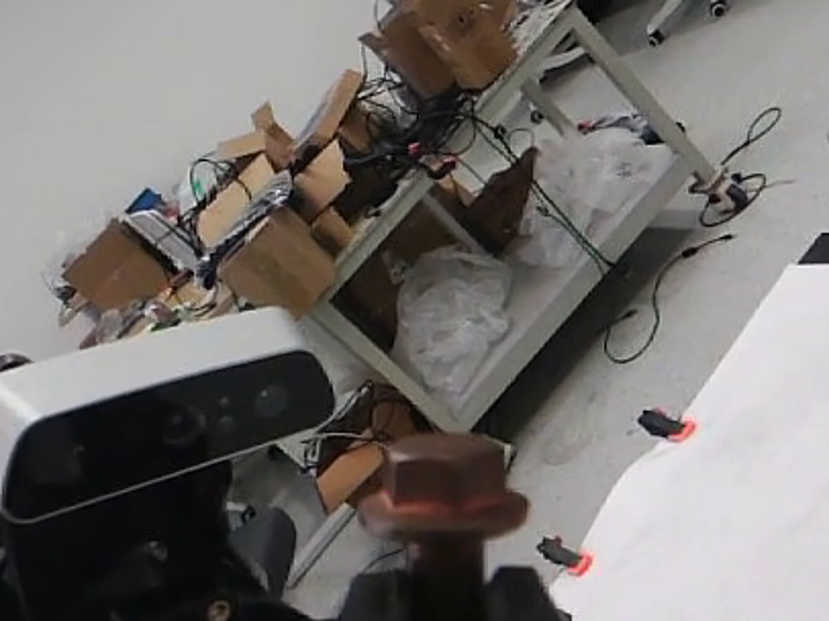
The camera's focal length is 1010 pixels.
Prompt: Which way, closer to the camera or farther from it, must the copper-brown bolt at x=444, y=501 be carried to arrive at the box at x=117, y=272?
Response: Farther.

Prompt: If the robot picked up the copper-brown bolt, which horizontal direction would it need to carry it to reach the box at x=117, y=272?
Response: Left.

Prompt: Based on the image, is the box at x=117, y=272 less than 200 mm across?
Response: No.

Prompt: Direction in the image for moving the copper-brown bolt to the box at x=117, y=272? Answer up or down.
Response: Up.

